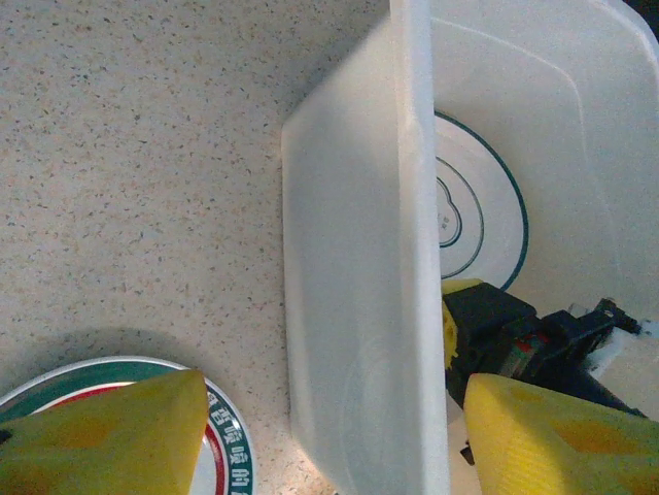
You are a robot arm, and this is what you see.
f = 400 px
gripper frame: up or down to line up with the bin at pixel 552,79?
Up.
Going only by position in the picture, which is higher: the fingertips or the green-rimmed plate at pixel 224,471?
The fingertips.
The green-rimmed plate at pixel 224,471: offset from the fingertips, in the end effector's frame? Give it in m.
0.075 meters left, 0.189 meters down, 0.105 meters forward.
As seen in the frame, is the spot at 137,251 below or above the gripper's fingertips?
Above.
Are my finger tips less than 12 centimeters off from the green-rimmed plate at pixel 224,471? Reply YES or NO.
NO.
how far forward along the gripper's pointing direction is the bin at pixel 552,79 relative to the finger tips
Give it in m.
0.258 meters.
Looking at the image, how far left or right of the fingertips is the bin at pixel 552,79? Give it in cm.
16.1 centimeters right.
